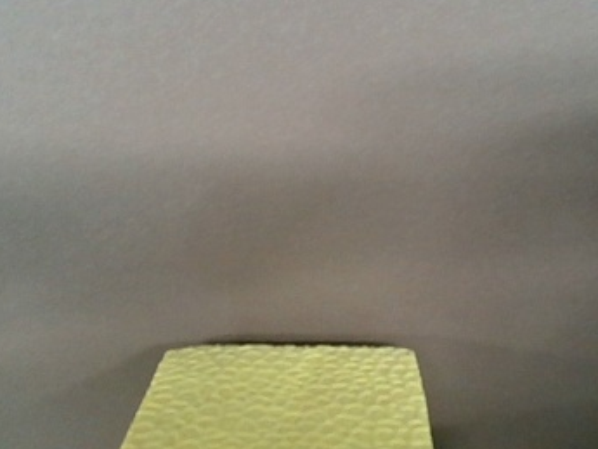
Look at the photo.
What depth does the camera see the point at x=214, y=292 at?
6.4 inches.
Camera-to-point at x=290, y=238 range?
6.2 inches.
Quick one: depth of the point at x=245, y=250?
6.2 inches.
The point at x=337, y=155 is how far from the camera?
5.9 inches.
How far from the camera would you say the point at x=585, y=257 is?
6.1 inches.
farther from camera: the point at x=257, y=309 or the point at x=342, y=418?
The point at x=257, y=309.
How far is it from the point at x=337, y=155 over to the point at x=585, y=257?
2.5 inches.
